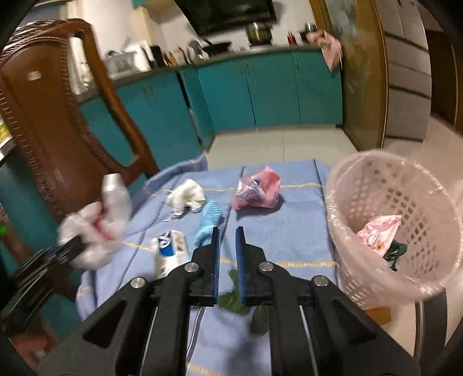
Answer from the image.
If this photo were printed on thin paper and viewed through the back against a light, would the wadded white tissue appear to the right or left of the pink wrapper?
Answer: right
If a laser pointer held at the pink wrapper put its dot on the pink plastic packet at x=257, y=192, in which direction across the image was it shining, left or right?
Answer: left
